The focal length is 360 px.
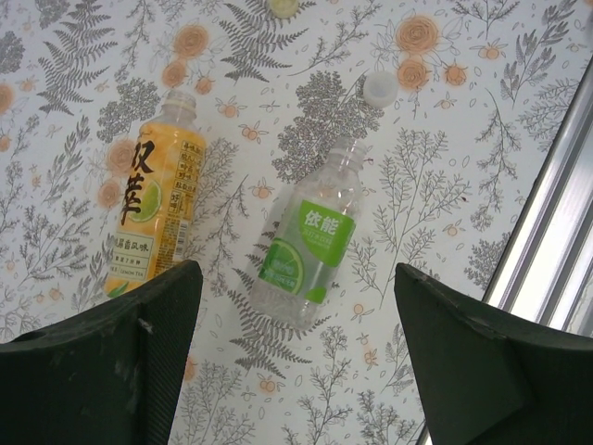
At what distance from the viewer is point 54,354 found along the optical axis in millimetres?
63

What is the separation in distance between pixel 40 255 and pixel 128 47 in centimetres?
25.2

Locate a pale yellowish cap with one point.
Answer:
(283, 6)

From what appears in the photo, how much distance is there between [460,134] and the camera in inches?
12.93

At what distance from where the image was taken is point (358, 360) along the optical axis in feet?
1.041

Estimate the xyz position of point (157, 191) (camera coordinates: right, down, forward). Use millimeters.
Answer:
(-117, -27, 311)

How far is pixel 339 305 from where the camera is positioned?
32.7 centimetres

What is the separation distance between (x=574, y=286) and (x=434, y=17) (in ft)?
0.901

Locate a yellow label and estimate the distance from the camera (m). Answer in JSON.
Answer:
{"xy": [153, 218], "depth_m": 0.309}

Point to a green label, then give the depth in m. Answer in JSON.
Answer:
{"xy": [310, 245], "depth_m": 0.282}

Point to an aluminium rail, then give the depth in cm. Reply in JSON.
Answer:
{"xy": [556, 233], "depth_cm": 30.2}

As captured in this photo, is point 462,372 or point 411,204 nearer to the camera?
point 462,372

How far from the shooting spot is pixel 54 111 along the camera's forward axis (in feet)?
1.370

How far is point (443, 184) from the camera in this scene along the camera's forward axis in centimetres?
32.5

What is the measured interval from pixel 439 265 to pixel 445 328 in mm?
234

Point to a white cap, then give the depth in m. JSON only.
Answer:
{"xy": [377, 88], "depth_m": 0.349}

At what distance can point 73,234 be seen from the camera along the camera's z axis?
0.389 metres

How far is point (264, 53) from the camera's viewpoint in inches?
14.85

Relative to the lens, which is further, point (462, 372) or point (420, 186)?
point (420, 186)

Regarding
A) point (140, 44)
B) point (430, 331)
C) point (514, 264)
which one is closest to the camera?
point (430, 331)

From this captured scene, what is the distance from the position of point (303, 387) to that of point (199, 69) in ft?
1.110

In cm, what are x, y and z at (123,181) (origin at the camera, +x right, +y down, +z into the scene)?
(-18.1, -4.5, 38.7)
